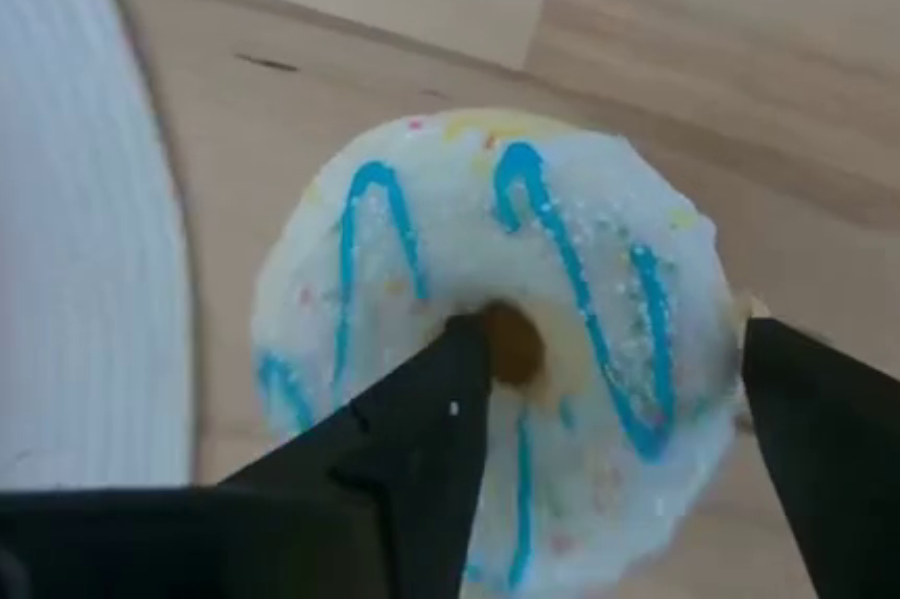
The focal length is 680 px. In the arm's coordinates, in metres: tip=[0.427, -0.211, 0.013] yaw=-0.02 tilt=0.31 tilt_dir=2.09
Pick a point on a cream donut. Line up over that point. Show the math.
Cream donut: at (500, 318)
Where the gripper would land: (618, 342)
Offset right in the picture ≈ -0.016 m
Offset up in the picture ≈ 0.006 m
Picture right, in the arm's axes = (cos(yaw), sin(yaw)) = (cos(-0.02), sin(-0.02)) = (1.000, -0.020)
Picture up, in the arm's axes = (-sin(yaw), cos(yaw)) = (0.020, 1.000)
Move = offset right * picture right + offset up * picture up = -0.016 * (1.000, -0.020) + 0.006 * (0.020, 1.000) = (-0.016, 0.006) m
New position = tip + move = (0.427, -0.211) + (-0.016, 0.006) = (0.411, -0.205) m
Length of the move = sqrt((-0.016)^2 + 0.006^2) = 0.017 m
Already lined up (within 0.02 m)? 0.017 < 0.02, so yes
